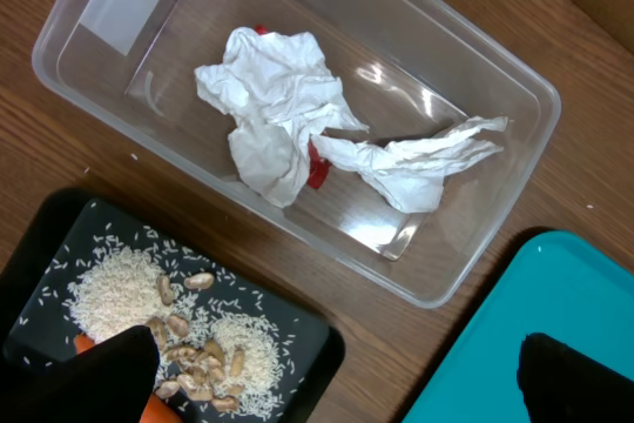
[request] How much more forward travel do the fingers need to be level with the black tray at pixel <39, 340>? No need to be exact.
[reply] 18cm
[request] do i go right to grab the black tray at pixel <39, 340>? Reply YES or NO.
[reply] NO
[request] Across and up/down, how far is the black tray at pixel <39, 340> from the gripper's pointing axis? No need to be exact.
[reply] 26cm left / 17cm down
